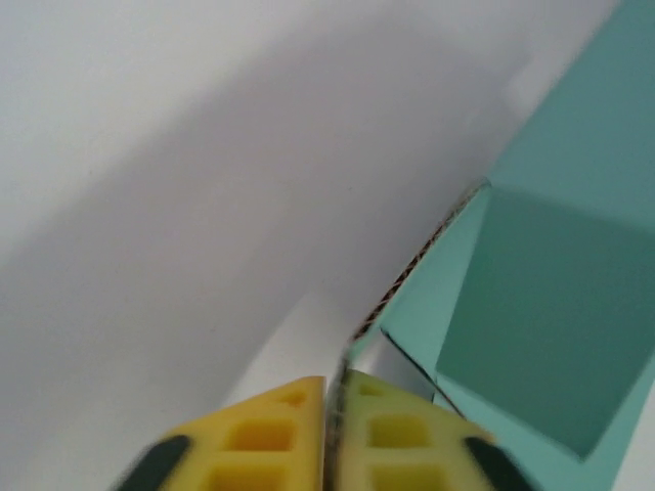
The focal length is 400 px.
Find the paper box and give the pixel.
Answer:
(542, 306)

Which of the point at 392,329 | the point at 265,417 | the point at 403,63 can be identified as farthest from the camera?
the point at 403,63

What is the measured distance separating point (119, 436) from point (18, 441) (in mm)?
36

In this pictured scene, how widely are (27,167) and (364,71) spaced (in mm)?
190

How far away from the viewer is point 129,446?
166 mm

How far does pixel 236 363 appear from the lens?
186 millimetres

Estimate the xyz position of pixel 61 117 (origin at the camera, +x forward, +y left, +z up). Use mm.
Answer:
(190, 125, 61)

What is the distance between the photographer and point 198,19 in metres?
0.23

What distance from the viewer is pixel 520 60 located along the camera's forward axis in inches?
11.71

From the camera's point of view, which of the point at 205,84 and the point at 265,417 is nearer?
the point at 265,417

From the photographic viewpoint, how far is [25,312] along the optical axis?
0.17 m

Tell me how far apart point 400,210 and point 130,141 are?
148mm

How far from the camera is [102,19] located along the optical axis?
20.8 cm

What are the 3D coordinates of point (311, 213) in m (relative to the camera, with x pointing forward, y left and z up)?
(0.216, 0.007, 0.017)

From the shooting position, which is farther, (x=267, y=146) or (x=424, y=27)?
(x=424, y=27)

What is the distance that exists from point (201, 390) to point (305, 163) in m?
0.13

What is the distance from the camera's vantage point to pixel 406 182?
0.786 feet

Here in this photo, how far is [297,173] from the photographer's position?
220 mm
